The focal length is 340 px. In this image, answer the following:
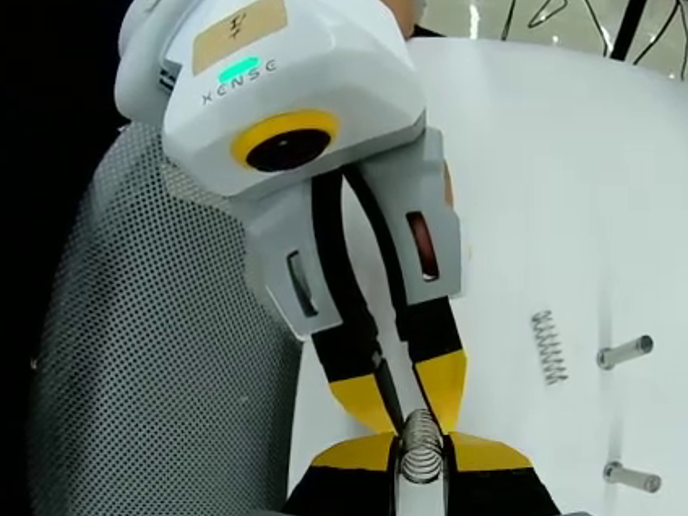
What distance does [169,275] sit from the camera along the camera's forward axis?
20.0cm

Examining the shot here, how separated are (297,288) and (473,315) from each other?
0.14 m

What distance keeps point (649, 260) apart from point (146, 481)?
1.359ft

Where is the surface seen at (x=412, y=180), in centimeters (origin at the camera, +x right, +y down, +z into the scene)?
(2.4, -2.8, 11.9)

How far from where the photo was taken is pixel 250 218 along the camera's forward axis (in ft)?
0.43

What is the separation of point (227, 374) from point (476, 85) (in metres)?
0.37

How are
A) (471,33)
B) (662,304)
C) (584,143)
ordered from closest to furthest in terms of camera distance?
(662,304), (584,143), (471,33)

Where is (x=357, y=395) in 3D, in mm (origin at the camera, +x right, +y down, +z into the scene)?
(5, 58, 138)

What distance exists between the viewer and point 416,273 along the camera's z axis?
0.411 ft

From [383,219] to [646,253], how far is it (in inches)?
9.80

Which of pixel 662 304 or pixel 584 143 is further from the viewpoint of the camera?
pixel 584 143

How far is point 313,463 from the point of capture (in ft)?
0.28

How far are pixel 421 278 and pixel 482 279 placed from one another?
134 millimetres

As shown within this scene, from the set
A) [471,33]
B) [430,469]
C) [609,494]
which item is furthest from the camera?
[471,33]

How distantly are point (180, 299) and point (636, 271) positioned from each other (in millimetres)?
341

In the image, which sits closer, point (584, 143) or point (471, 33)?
point (584, 143)

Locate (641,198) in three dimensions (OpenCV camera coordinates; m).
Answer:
(0.269, -0.064, 0.227)

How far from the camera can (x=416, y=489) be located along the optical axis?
187 mm

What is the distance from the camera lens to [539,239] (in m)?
0.24

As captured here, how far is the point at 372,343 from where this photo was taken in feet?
0.46

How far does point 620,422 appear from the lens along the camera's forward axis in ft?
0.53

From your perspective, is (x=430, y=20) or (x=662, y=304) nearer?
(x=662, y=304)

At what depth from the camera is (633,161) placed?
245 millimetres
